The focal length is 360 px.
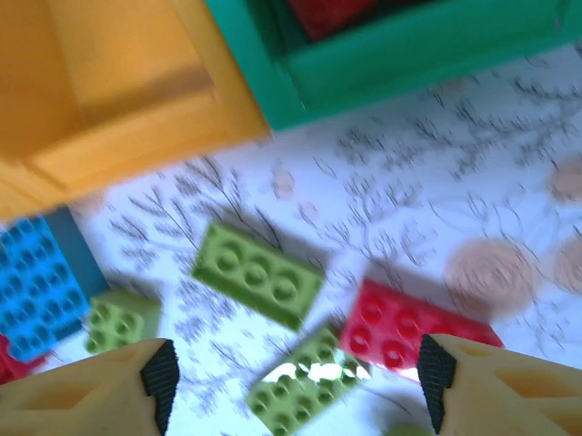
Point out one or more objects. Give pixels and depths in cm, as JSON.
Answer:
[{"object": "blue brick", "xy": [36, 272], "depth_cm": 19.5}, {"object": "floral tabletop", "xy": [409, 200], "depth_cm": 16.7}, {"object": "green plastic bin", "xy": [409, 54], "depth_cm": 11.6}, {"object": "red brick", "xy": [409, 322], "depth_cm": 15.4}, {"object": "lime green brick", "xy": [257, 275], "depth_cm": 17.7}]

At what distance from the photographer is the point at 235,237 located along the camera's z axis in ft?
0.577

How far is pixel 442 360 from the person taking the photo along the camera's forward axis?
0.263 ft

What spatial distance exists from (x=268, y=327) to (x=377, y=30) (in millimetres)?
147

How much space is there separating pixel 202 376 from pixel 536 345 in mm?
172

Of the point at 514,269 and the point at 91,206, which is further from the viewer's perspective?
the point at 91,206

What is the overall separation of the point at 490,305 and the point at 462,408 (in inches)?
4.27

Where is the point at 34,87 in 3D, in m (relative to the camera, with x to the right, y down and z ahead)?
(-0.128, -0.064, 0.173)

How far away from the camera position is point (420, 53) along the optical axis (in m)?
0.116

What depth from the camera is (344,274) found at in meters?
0.177

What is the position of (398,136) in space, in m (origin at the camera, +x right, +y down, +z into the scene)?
(0.049, -0.038, 0.164)

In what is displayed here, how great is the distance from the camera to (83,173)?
6.36 inches

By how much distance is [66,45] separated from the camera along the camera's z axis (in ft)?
0.636

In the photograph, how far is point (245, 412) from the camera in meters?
0.199

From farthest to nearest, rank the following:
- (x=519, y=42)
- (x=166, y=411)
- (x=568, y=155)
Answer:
1. (x=568, y=155)
2. (x=519, y=42)
3. (x=166, y=411)

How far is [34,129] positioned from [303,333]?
0.543ft

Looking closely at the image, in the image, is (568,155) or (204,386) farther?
(204,386)

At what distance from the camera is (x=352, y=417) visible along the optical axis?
18.5 centimetres
